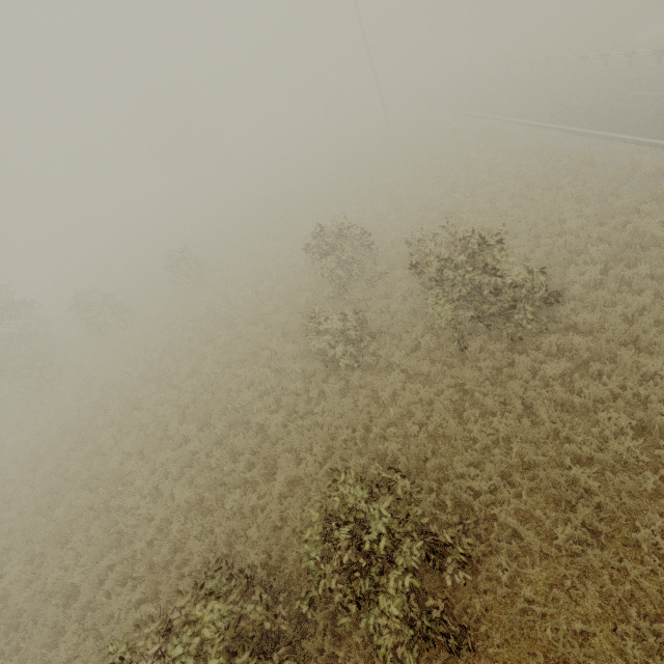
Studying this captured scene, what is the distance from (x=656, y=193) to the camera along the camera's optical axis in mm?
11758

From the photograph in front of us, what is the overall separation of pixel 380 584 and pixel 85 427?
15425mm

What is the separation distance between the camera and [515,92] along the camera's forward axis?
85.1ft

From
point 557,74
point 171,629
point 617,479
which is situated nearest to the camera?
point 171,629

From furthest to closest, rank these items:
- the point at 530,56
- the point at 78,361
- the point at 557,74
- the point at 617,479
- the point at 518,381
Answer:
the point at 530,56 > the point at 557,74 > the point at 78,361 > the point at 518,381 > the point at 617,479

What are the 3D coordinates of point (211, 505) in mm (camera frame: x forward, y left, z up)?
(9727, 3541, -5091)

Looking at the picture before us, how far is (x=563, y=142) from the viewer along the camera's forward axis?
57.2 feet

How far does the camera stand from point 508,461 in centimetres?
744

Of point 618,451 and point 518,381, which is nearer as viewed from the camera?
point 618,451

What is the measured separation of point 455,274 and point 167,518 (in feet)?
35.7

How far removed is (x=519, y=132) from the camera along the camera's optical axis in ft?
68.0

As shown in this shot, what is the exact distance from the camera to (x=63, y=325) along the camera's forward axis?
94.1ft

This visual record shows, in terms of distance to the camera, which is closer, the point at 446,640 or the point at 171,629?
the point at 171,629

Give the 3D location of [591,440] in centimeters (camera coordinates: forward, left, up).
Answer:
(729, -570, -238)

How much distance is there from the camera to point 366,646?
6.27m

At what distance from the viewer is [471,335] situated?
1055 cm

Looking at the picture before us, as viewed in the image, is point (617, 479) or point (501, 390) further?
point (501, 390)

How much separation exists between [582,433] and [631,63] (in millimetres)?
27241
